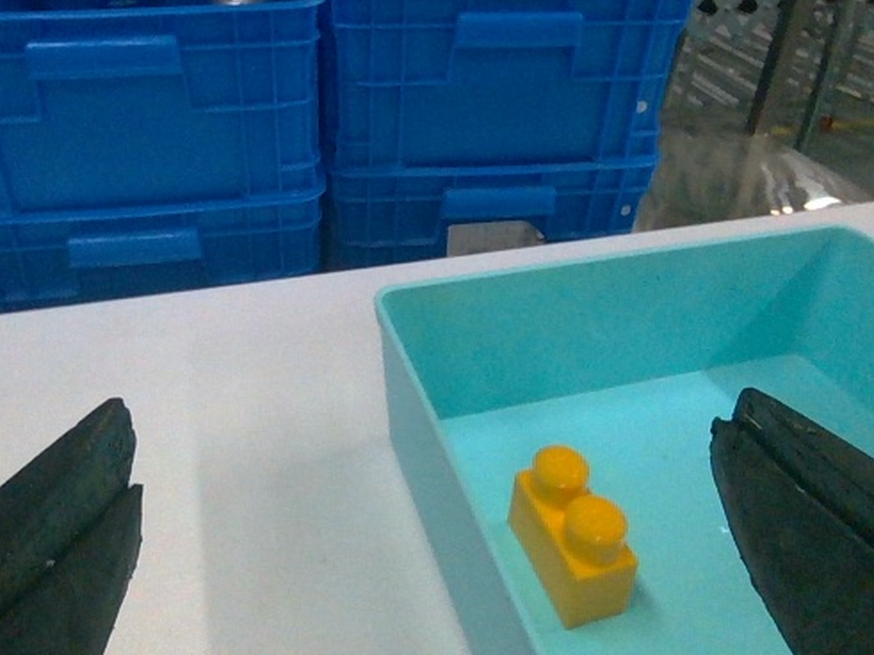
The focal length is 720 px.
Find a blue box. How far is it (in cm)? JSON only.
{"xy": [52, 104], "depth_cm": 52.4}
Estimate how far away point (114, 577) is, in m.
0.096
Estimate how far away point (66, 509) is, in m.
0.085
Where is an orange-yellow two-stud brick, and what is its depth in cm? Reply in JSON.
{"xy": [570, 529], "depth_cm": 30.9}
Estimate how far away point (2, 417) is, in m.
0.449
